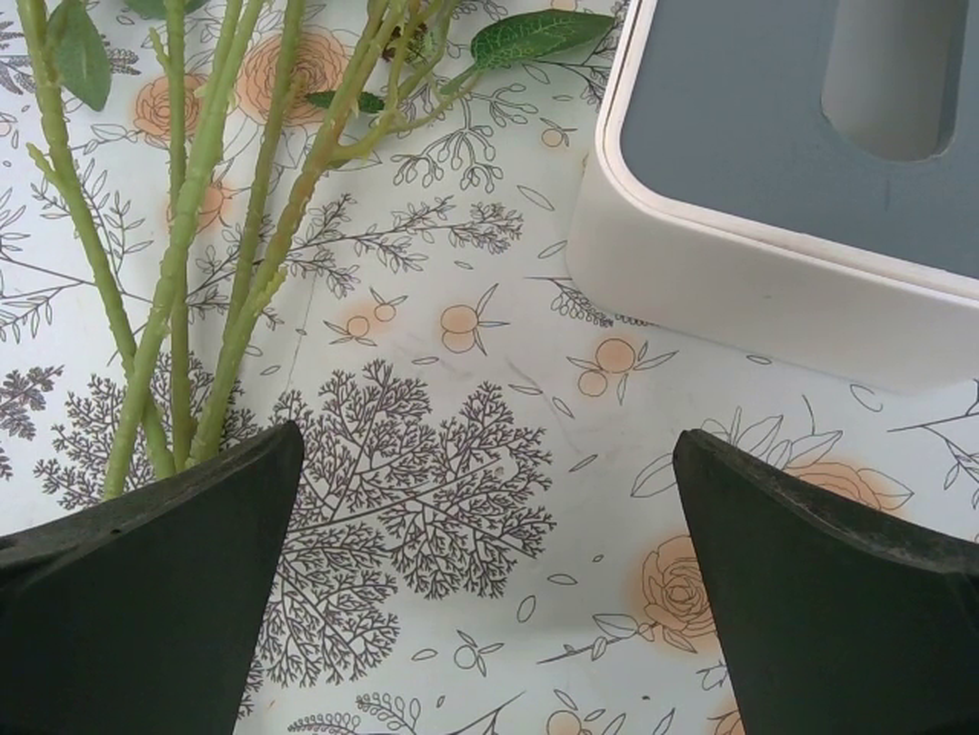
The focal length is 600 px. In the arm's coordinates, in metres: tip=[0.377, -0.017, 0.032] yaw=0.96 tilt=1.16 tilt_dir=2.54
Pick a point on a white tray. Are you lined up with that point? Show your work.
White tray: pixel (735, 230)
Going straight down, the gripper lands at: (487, 455)
Gap right in the picture: about 0.053 m
Gap up in the picture: about 0.039 m
Picture right, in the arm's axes = (cos(yaw), sin(yaw)) = (cos(0.96), sin(0.96)) = (0.574, 0.819)
Picture up, in the arm's axes = (-sin(yaw), cos(yaw)) = (-0.819, 0.574)
Move = gap right * picture right + gap up * picture up = 0.053 * (0.574, 0.819) + 0.039 * (-0.819, 0.574) = (-0.002, 0.066) m
Target = tip + move = (0.377, -0.017) + (-0.002, 0.066) = (0.375, 0.049) m
Distance to move = sqrt((-0.002)^2 + 0.066^2) = 0.066 m
Lined up (within 0.02 m)? 0.066 >= 0.02, so no
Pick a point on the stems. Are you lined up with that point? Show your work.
Stems: pixel (184, 230)
Going straight down, the gripper lands at: (487, 455)
Gap right in the picture: about -0.079 m
Gap up in the picture: about 0.054 m
Picture right, in the arm's axes = (cos(yaw), sin(yaw)) = (cos(0.96), sin(0.96)) = (0.574, 0.819)
Picture up, in the arm's axes = (-sin(yaw), cos(yaw)) = (-0.819, 0.574)
Move = gap right * picture right + gap up * picture up = -0.079 * (0.574, 0.819) + 0.054 * (-0.819, 0.574) = (-0.090, -0.034) m
Target = tip + move = (0.377, -0.017) + (-0.090, -0.034) = (0.287, -0.051) m
Distance to move = sqrt((-0.090)^2 + (-0.034)^2) = 0.096 m
Lined up (within 0.02 m)? 0.096 >= 0.02, so no
